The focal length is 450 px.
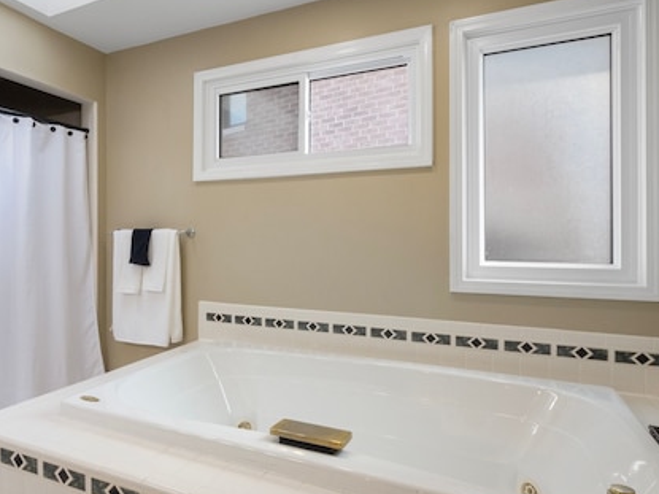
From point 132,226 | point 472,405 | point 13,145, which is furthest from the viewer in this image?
point 132,226

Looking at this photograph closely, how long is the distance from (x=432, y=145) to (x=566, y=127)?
0.57m

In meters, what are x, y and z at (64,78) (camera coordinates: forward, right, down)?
(2.61, -1.64, -1.03)

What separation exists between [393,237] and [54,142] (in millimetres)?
2099

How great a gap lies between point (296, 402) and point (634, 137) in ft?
6.00

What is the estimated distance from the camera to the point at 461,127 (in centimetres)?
214

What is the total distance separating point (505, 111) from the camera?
7.26 feet

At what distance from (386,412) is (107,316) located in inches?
78.6

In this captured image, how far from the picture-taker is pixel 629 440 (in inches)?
55.4

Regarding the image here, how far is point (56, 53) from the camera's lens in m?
2.57

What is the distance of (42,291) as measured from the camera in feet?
8.14

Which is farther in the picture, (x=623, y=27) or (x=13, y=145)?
(x=13, y=145)

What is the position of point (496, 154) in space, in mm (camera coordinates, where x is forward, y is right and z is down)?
(2217, 760, -424)

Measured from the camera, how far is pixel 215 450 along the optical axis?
46.0 inches

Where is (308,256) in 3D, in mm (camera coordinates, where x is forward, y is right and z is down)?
(2384, -121, 54)

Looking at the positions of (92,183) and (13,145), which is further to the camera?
(92,183)

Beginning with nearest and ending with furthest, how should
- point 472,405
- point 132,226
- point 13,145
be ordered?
point 472,405, point 13,145, point 132,226

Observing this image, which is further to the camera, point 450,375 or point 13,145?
point 13,145

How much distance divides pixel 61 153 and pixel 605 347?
303 centimetres

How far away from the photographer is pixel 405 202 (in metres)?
2.22

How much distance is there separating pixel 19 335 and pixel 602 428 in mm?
2739

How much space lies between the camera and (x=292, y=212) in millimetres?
2415

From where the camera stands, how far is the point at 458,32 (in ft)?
7.07
